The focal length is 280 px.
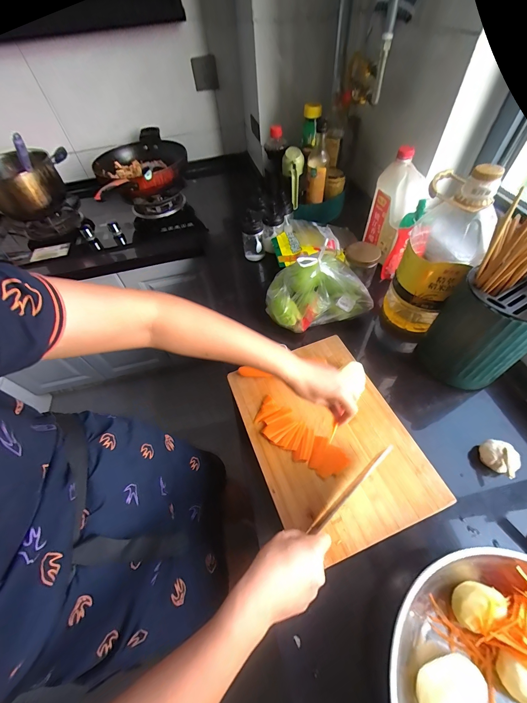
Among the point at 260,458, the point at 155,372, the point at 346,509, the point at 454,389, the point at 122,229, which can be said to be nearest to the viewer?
the point at 346,509

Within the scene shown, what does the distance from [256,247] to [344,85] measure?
2.009 feet

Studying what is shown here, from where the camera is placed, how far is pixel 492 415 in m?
0.57

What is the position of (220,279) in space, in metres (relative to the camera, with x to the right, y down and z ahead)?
(-0.151, -0.255, 0.983)

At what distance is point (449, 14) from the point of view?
59.3 cm

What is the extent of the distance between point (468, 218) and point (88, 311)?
0.58 metres

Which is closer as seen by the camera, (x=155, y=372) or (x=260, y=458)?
(x=260, y=458)

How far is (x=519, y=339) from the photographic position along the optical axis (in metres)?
0.43

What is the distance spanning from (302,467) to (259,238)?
0.60m

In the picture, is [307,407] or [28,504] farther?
[307,407]

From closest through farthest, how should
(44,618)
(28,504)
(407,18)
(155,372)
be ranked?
1. (28,504)
2. (44,618)
3. (407,18)
4. (155,372)

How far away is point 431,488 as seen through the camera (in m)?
0.46

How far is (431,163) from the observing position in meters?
0.67

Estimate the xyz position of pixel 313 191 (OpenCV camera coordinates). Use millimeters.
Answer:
(147, -472, 823)

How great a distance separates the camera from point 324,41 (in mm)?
917

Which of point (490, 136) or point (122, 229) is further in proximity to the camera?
point (122, 229)

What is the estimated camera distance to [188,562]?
49.7 cm

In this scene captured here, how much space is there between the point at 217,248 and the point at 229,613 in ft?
2.84

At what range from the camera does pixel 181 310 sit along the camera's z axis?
1.130ft

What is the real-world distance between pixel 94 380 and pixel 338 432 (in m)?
1.19

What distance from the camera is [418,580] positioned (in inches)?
13.96

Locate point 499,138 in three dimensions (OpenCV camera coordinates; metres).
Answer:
(0.535, -0.481, 0.629)

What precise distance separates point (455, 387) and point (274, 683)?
1546 mm
